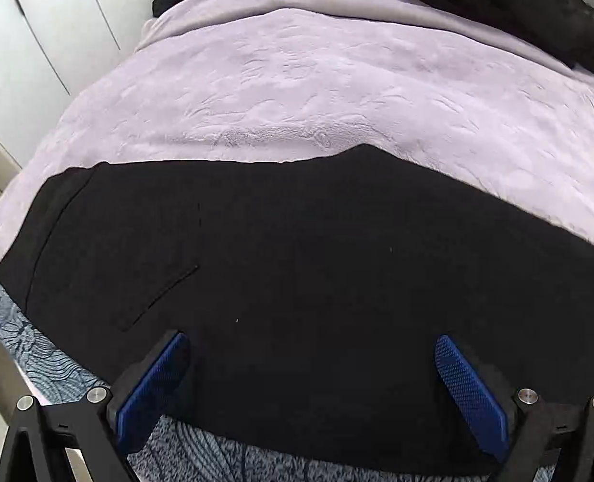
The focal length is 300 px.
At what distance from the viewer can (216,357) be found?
0.132 meters

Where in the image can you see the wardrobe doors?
(22, 16)

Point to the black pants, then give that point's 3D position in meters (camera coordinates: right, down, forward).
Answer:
(309, 265), at (0.007, 0.013, 0.155)

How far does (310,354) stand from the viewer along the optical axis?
5.11 inches

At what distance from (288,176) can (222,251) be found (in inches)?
2.57

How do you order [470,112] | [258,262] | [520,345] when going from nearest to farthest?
1. [520,345]
2. [258,262]
3. [470,112]

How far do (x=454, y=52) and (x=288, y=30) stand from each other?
0.729 ft

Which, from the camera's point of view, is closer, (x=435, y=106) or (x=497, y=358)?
(x=497, y=358)

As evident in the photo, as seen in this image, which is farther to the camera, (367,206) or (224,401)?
(367,206)

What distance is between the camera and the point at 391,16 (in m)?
0.336

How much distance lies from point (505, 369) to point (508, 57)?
1.260 feet

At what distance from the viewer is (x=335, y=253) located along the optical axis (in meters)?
0.158

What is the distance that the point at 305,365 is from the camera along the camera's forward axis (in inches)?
5.00

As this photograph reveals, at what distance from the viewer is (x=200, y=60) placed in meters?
0.338

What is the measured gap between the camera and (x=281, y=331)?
13.7 centimetres

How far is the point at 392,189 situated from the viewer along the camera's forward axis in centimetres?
16.8

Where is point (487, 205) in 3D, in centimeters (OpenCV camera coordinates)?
(11.8, -2.3, 15.5)

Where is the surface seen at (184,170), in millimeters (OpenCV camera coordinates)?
(-90, -56, 219)

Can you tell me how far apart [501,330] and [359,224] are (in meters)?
0.097
